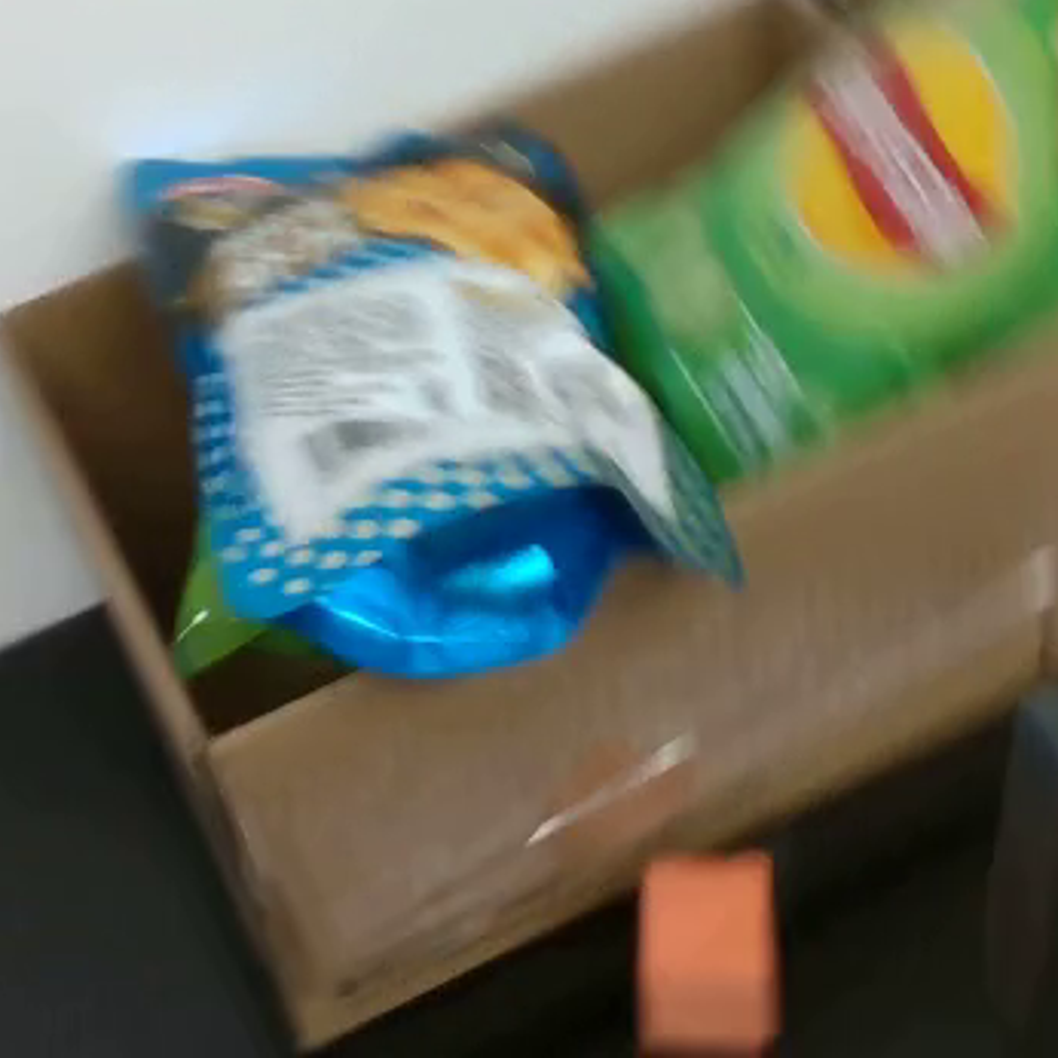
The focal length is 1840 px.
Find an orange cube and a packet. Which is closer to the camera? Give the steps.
Orange cube: at (707, 958), depth ≈ 54.0 cm
Packet: at (426, 454), depth ≈ 45.7 cm
Depths: 45.7 < 54.0
Answer: packet
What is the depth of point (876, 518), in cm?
52.7
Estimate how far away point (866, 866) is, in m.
0.59
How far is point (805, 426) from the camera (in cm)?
54.5
